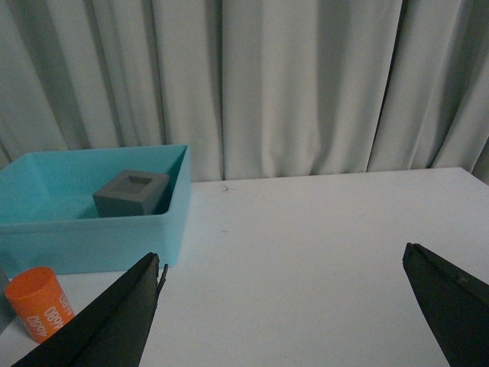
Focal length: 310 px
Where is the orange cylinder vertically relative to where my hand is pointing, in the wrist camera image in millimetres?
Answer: The orange cylinder is 207 mm down.
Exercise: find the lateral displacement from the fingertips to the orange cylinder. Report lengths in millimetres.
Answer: 236 mm to the left to line up with the orange cylinder.
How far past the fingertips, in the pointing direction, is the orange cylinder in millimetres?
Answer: Around 147 mm to go.
